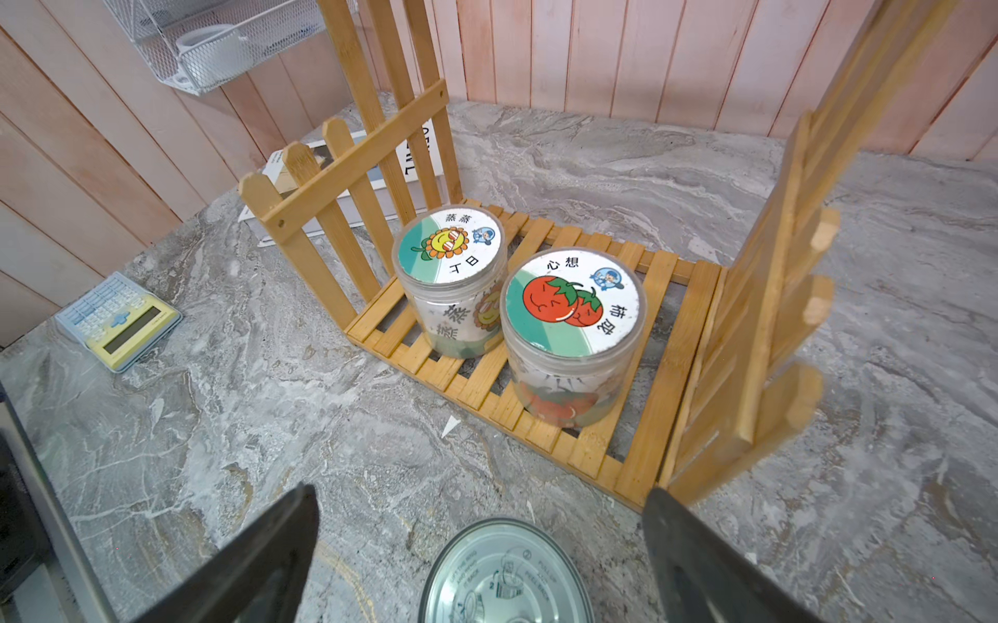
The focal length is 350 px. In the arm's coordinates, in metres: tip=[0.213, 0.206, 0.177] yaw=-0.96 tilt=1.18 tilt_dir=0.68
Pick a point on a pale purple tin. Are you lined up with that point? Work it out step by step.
Pale purple tin: at (502, 578)
Spot straight below the gripper: (513, 555)
Error right in the picture ≈ -0.004 m
Error up in the picture ≈ -0.008 m
Picture right, in the arm's axes = (cos(yaw), sin(yaw)) = (cos(-0.96), sin(-0.96)) = (0.574, -0.819)
Picture up, in the arm's axes = (-sin(yaw), cos(yaw)) = (0.819, 0.574)
Move = error right * picture right + error up * picture up = -0.004 * (0.574, -0.819) + (-0.008) * (0.819, 0.574) = (-0.009, -0.001) m
Goal = tip + move = (0.213, 0.206) + (-0.009, -0.001) = (0.204, 0.205) m
Distance to move = sqrt((-0.009)^2 + (-0.001)^2) = 0.009 m
Lined up (within 0.02 m)? 0.009 < 0.02, so yes
